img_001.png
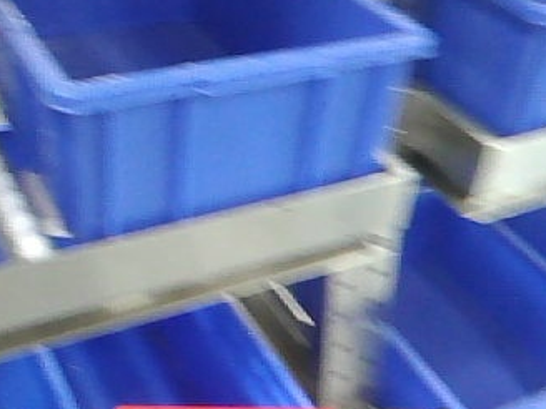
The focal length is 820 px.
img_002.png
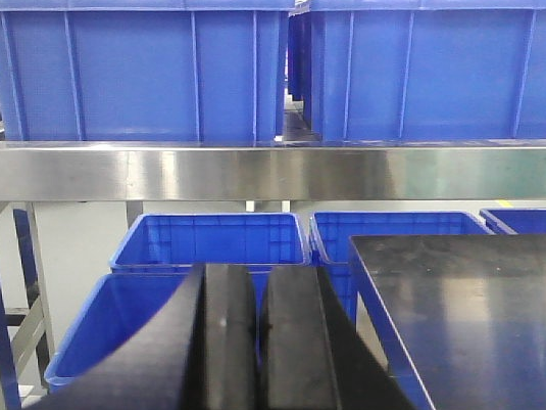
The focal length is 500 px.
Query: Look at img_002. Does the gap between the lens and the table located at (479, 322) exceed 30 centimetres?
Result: yep
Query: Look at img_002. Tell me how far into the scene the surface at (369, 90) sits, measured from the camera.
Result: Roughly 59.2 centimetres.
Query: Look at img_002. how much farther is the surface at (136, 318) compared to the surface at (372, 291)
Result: It's 51.2 centimetres deeper.
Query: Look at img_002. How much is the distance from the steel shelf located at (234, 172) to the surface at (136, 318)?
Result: Straight line: 57.8 centimetres.
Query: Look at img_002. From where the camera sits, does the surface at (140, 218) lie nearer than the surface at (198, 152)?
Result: nope
